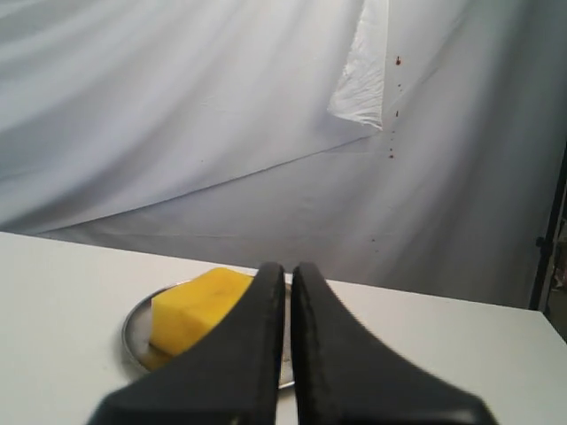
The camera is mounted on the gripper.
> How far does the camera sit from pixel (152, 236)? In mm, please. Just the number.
1314
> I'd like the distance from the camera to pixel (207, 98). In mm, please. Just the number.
1193
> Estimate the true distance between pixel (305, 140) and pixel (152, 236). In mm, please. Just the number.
542
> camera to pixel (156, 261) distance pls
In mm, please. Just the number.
747
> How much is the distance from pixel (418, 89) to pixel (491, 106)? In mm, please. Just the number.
195
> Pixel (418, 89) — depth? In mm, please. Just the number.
1153
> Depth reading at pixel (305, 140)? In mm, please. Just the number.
1200
